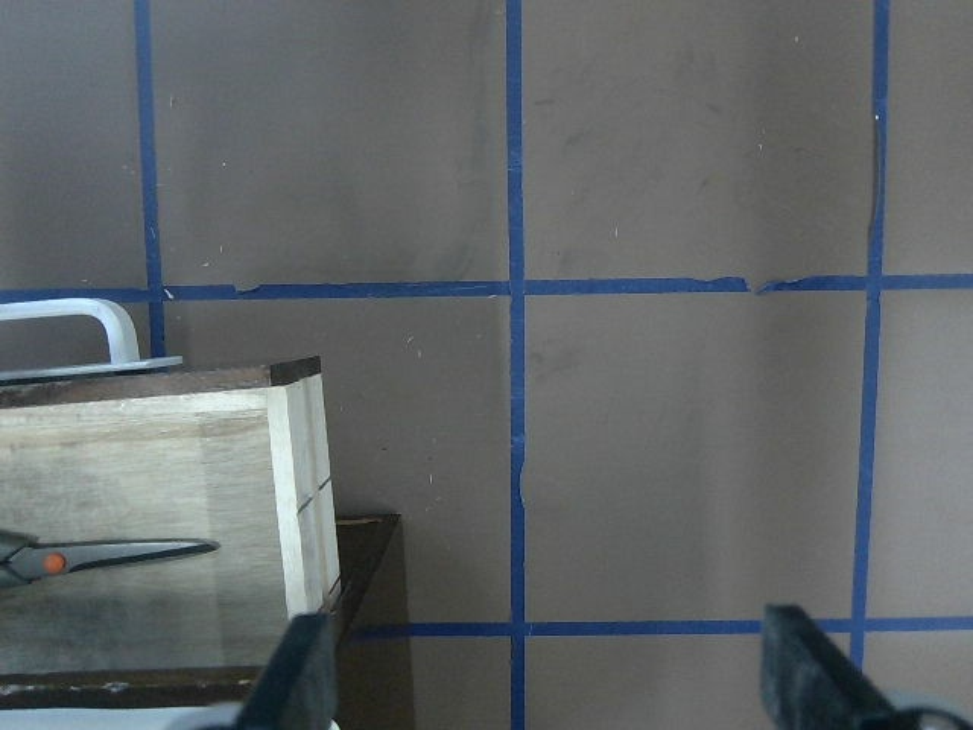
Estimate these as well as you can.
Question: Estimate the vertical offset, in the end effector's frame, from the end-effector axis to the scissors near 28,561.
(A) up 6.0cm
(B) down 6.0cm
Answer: (B) down 6.0cm

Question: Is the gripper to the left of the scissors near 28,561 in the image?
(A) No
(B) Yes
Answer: (A) No

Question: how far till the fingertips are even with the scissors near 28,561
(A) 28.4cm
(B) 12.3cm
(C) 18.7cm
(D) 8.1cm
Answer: (C) 18.7cm

